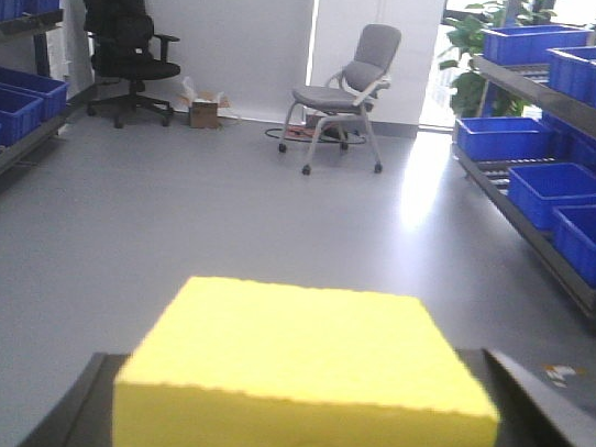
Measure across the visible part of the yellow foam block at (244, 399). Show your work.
Real span: about 5.2 cm
Edge pixels: (114, 399), (487, 399)
Span in the image = 487 - 114 = 373 px
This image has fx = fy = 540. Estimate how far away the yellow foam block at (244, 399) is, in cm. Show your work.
Depth = focal length * real span / span in the image = 540 * 5.2 / 373 = 7.5 cm
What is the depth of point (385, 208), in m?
2.87
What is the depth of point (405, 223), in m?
2.71
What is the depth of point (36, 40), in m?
3.12
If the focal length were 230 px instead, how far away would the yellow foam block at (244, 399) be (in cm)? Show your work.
Depth = focal length * real span / span in the image = 230 * 5.2 / 373 = 3.2 cm
